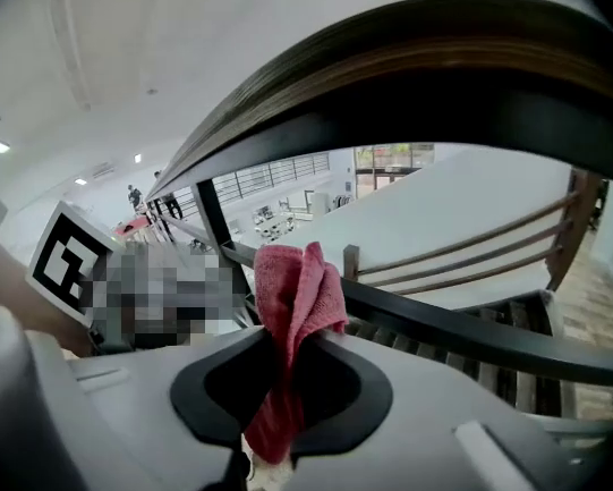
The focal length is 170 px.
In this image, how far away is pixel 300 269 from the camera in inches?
4.17

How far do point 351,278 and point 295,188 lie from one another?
4594 mm

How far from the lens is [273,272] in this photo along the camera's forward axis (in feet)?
0.338

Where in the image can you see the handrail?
[405, 64]

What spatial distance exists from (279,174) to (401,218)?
15.987 ft

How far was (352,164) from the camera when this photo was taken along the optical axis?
21.477ft

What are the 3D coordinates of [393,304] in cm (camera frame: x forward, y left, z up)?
(16.9, -9.4, -6.2)

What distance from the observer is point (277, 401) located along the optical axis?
93 mm

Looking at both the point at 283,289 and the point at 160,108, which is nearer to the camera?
the point at 283,289

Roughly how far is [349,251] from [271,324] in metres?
1.703

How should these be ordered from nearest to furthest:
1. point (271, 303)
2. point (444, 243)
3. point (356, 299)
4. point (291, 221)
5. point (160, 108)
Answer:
point (271, 303)
point (356, 299)
point (444, 243)
point (160, 108)
point (291, 221)

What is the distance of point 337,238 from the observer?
74.19 inches

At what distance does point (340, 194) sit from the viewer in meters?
7.440

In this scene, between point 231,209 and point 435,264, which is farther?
point 231,209

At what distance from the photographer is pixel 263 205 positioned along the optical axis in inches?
192.50

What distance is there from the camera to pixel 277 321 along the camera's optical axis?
99 millimetres

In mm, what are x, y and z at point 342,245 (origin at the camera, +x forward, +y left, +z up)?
(1871, -401, 0)

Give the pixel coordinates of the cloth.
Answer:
(294, 301)

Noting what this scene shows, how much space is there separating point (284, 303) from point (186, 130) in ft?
16.020
